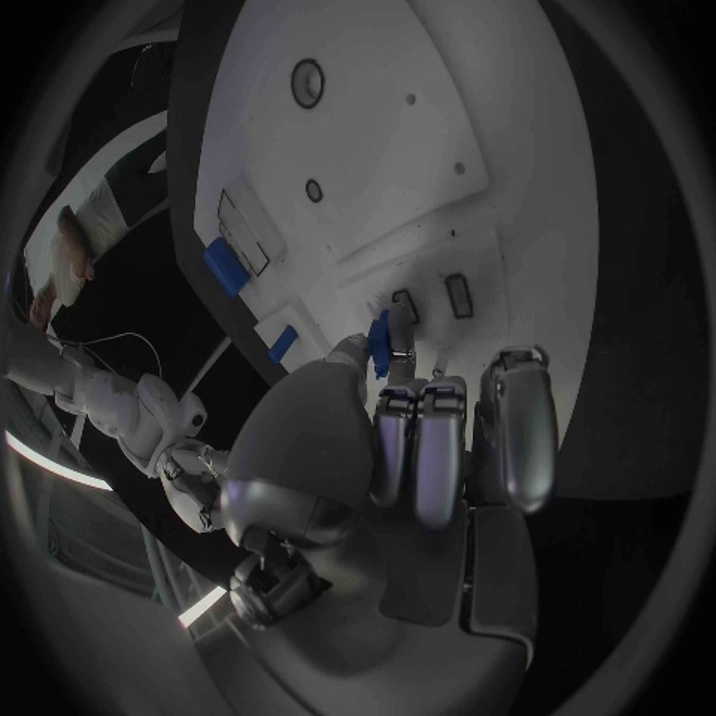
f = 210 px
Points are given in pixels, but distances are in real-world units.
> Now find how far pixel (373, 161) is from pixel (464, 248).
It's about 0.055m.
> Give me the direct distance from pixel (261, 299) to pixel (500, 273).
Around 0.269m, point to point.
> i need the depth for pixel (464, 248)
0.086m, roughly.
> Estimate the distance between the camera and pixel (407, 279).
Looks like 0.117m.
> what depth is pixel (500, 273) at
Around 0.083m.
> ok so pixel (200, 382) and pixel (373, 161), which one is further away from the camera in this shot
That would be pixel (200, 382).
